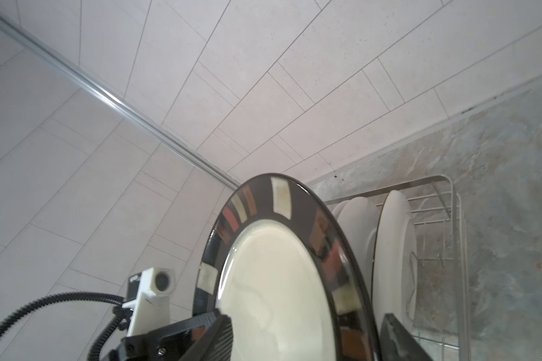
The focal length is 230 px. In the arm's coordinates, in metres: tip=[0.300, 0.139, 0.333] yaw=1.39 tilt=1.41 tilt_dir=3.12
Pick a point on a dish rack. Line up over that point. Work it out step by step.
Dish rack: at (441, 322)
Where the gripper would land: (341, 342)
Gap right in the image ≈ -0.032 m (measured in the arm's xy plane; from this camera angle, the point appears right of the landing spot)
Gap up in the image ≈ 0.107 m
Image right, in the arm's axes = (cos(yaw), sin(yaw)) = (cos(1.39), sin(1.39)) = (0.180, 0.984)
Image up, in the arm's axes = (-sin(yaw), cos(yaw)) = (-0.984, 0.180)
Move = gap right · image right + gap up · image up = -0.032 · (0.180, 0.984) + 0.107 · (-0.984, 0.180) = (-0.111, -0.012) m
New position = tip + move = (0.300, 0.139) + (-0.111, -0.012) = (0.189, 0.127) m
Length of the move = √((-0.111)² + (-0.012)²) = 0.112 m
Lined up before the move (within 0.02 m)? 0.112 ≥ 0.02, so no
